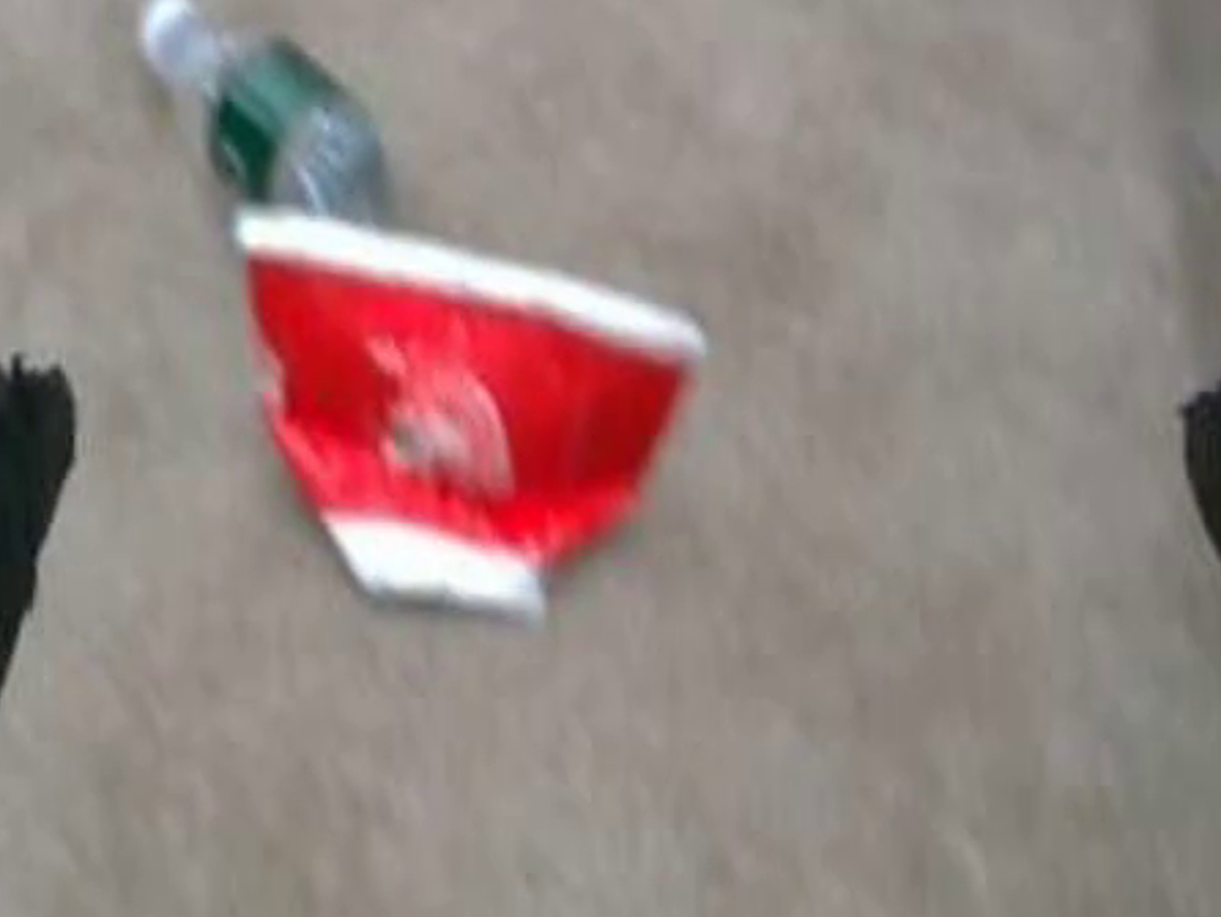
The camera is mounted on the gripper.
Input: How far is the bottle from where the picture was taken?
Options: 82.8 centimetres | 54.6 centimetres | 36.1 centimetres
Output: 54.6 centimetres
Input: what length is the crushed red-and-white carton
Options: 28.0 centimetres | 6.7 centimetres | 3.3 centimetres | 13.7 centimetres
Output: 13.7 centimetres
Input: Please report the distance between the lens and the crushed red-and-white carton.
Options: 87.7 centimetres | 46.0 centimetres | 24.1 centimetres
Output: 46.0 centimetres
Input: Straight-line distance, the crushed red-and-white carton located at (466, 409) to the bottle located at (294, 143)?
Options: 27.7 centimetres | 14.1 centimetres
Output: 14.1 centimetres
